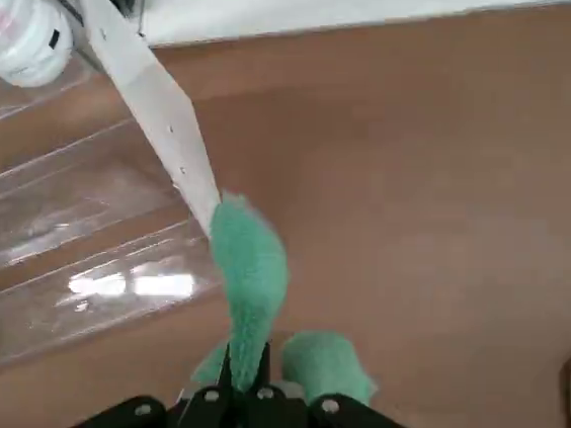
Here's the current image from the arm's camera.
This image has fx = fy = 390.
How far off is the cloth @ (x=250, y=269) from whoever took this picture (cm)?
14.3
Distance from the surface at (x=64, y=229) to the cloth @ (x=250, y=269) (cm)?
42.8
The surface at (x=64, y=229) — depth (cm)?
47.9
